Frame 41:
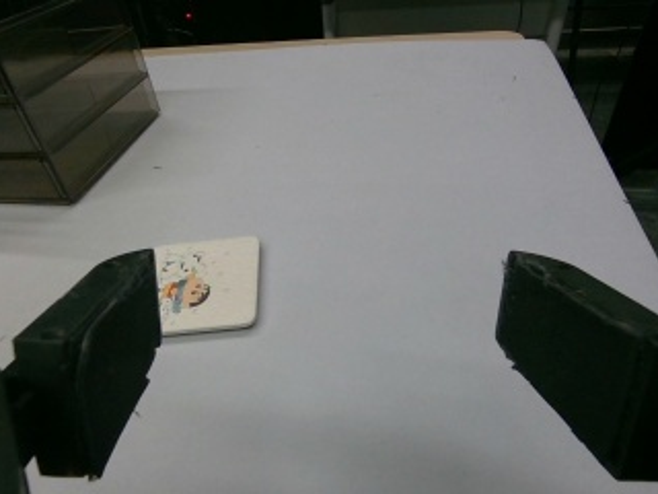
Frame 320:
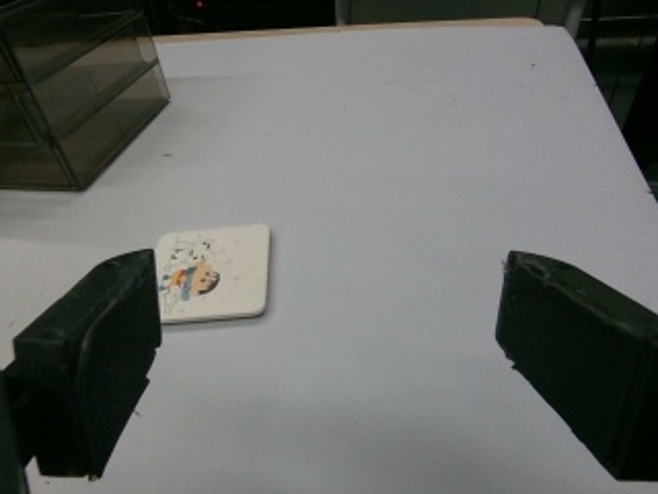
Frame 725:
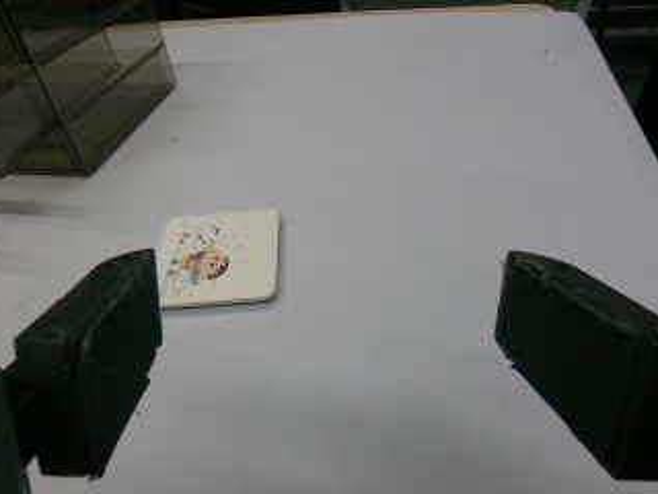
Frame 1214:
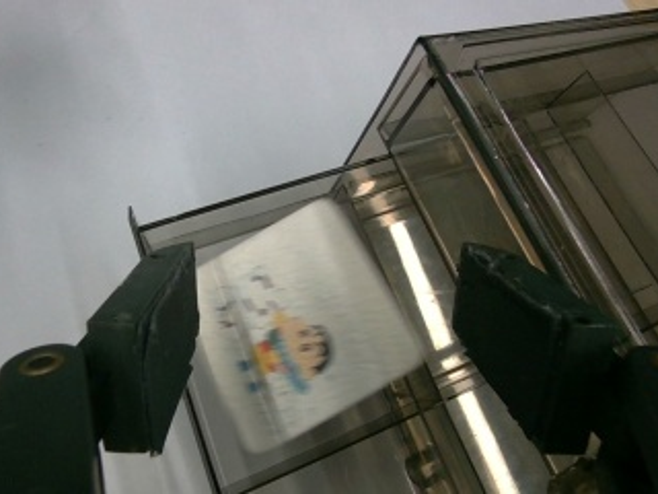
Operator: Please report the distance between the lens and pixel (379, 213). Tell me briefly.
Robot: Estimated at 148 mm.
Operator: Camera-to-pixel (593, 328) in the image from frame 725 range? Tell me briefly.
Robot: Estimated at 75 mm.
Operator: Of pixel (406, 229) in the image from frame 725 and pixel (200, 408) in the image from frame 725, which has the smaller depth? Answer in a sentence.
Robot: Pixel (200, 408) in the image from frame 725 sits closer.
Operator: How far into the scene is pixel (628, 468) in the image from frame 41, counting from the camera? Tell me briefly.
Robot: Approximately 72 mm.
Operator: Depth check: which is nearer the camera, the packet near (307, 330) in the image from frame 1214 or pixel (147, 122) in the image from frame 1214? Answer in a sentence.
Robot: The packet near (307, 330) in the image from frame 1214 is the nearer one.
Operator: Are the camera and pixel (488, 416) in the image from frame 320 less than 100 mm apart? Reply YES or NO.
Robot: NO.
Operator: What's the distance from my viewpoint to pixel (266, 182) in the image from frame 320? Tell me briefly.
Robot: Looks like 262 mm.
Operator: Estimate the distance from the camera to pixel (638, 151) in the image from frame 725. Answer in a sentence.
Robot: It's 248 mm away.
